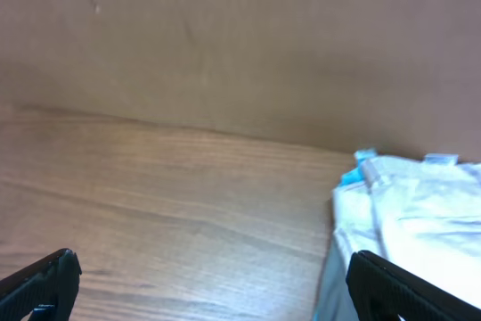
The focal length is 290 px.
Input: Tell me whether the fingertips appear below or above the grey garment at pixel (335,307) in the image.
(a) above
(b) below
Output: (a) above
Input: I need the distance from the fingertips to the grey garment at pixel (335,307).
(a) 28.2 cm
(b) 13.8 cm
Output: (a) 28.2 cm
